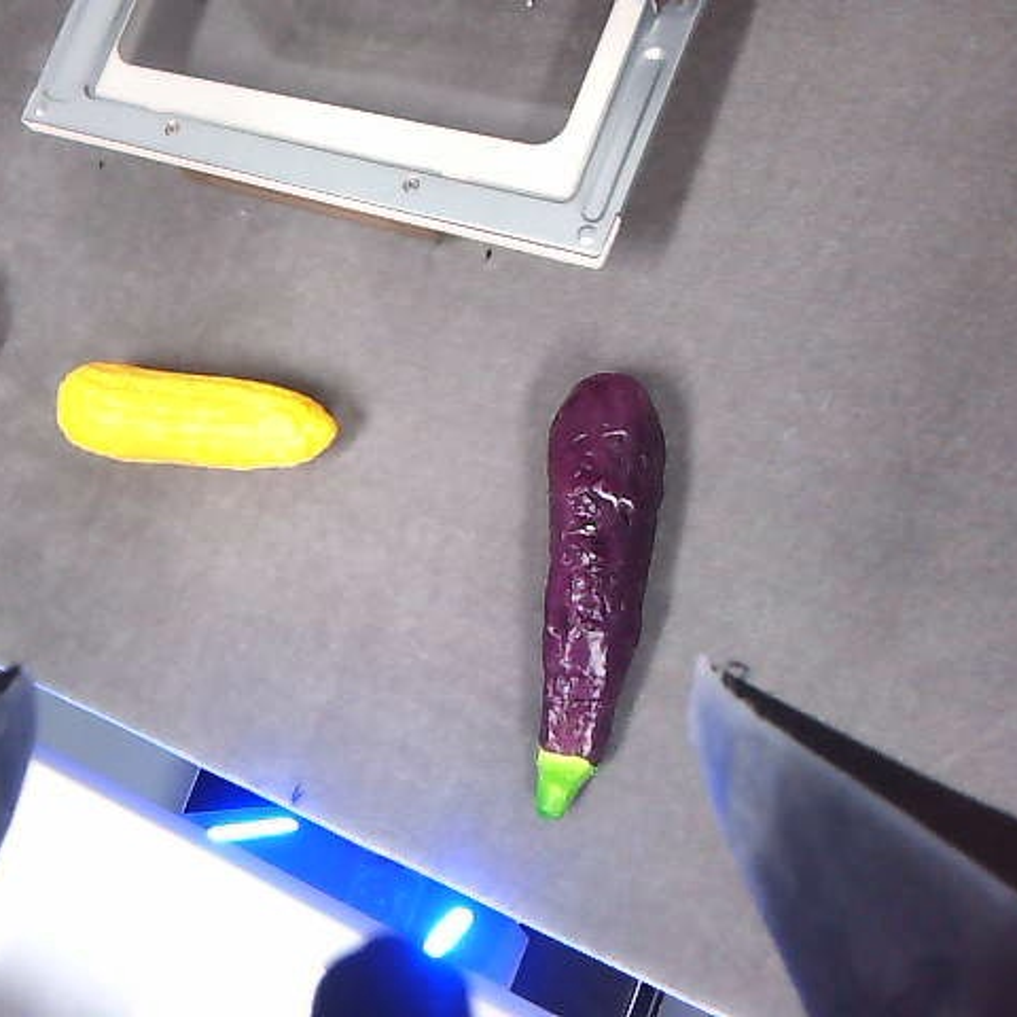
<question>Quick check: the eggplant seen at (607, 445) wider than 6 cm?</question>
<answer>no</answer>
